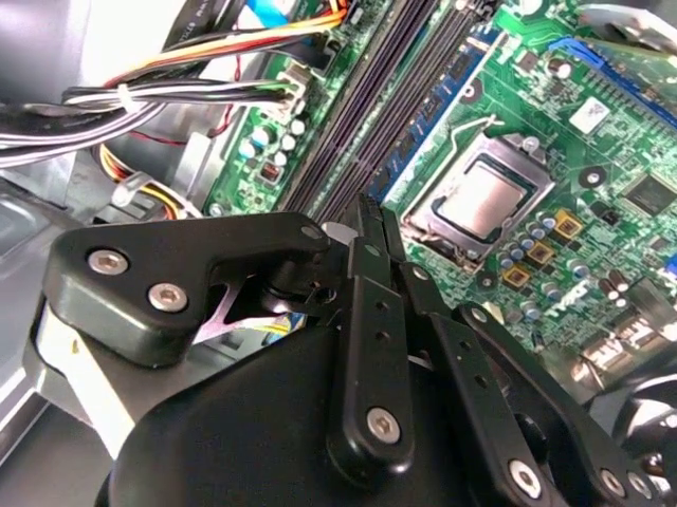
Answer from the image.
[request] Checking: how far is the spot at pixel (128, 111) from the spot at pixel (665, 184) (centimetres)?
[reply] around 23.6 cm
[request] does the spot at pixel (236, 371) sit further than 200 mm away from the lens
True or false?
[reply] false
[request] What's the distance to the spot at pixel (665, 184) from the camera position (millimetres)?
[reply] around 197 mm
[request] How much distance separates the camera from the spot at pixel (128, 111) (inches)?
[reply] around 5.8 in
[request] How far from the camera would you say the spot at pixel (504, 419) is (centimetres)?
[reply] around 7.9 cm
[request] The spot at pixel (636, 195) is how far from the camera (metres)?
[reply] around 0.200 m
